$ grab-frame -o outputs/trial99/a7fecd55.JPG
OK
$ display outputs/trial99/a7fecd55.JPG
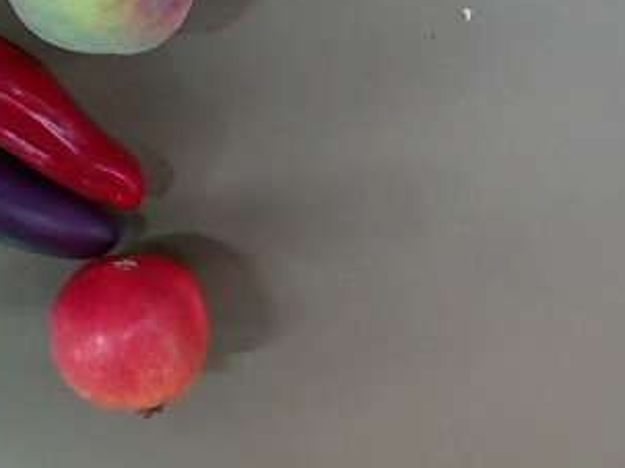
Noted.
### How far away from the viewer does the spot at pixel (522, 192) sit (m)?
That's 0.376 meters.

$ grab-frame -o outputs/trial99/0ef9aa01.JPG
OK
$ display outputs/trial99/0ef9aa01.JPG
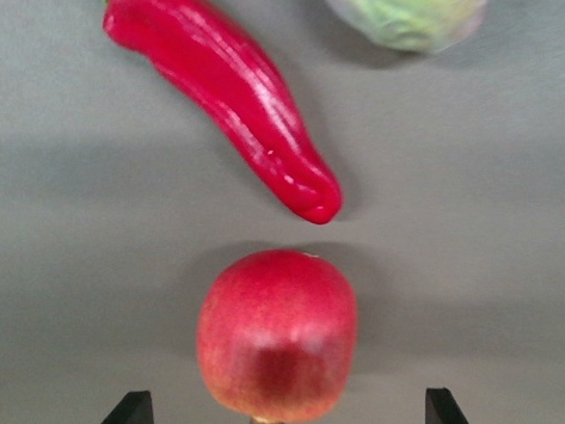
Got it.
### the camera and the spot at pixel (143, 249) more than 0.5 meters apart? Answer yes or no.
no

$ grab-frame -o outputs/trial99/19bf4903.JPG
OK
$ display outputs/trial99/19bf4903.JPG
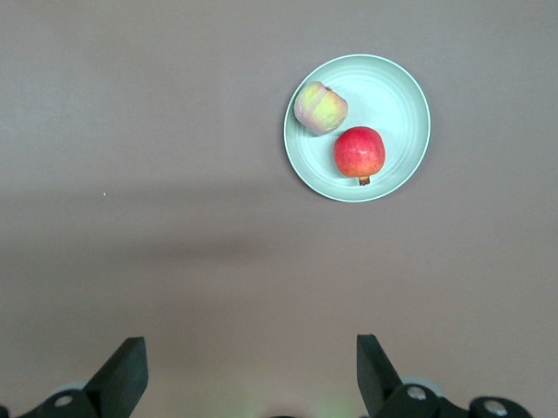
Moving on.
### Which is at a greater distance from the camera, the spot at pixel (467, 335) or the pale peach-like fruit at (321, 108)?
The spot at pixel (467, 335), by depth.

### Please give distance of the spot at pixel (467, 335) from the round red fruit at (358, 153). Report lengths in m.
Just about 0.401 meters.

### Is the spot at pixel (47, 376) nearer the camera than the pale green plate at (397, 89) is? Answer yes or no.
no

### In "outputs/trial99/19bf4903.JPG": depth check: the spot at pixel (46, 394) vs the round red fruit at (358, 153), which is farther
Farther: the spot at pixel (46, 394)

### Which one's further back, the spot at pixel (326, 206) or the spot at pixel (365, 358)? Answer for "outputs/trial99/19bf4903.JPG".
My answer is the spot at pixel (326, 206).

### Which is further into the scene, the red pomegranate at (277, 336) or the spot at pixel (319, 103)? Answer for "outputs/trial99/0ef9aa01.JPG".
I'd go with the spot at pixel (319, 103).

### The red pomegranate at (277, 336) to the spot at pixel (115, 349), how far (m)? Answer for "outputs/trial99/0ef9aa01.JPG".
0.126 meters or so.

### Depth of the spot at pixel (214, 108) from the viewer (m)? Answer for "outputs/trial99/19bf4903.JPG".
Approximately 0.575 meters.

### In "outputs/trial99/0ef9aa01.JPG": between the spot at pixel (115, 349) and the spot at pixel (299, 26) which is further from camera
That's the spot at pixel (115, 349).

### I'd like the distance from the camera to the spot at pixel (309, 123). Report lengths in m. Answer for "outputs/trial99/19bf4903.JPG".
About 0.529 meters from the camera.

